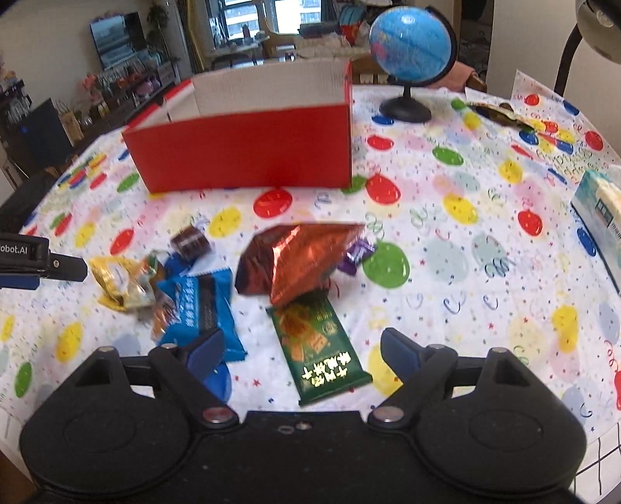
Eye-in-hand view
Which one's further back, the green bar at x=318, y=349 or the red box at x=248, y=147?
The red box.

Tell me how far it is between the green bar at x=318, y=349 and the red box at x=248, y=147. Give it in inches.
8.7 in.

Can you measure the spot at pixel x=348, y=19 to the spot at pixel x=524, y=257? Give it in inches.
146.0 in.

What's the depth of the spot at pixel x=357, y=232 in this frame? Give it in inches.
8.1 in.

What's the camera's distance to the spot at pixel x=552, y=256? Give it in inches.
9.3 in.

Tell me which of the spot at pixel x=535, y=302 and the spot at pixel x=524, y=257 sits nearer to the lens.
The spot at pixel x=535, y=302.

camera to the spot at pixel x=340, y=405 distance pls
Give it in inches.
7.3 in.

